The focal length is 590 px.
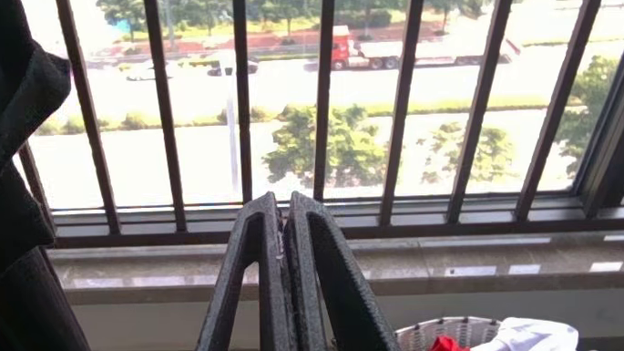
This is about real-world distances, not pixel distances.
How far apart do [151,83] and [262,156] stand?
0.770 feet

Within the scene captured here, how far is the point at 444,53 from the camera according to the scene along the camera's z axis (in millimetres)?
977

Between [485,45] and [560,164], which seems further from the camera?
[560,164]

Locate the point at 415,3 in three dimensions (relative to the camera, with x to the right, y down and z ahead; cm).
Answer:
(14.0, -24.3, 90.5)

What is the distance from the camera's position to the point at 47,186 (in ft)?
3.47

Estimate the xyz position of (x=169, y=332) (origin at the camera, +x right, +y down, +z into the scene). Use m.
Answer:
(-0.287, 0.311, 1.133)

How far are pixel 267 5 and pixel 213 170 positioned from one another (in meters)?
0.32

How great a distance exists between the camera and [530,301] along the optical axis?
45.46 inches

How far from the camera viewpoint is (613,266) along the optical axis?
1.13 m

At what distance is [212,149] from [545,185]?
63.8 cm

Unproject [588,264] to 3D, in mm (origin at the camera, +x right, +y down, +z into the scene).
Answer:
(489, 164, 1134)

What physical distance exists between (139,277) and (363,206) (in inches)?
17.38

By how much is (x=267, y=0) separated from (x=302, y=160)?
299 mm

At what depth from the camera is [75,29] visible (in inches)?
33.80

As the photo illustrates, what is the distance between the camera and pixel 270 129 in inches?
40.50

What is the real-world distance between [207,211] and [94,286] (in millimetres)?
255

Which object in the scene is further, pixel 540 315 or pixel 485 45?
pixel 540 315

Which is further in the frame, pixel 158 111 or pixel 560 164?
pixel 560 164

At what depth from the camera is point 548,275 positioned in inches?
43.87

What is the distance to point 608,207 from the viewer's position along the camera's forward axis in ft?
3.89

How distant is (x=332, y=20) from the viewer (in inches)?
35.53
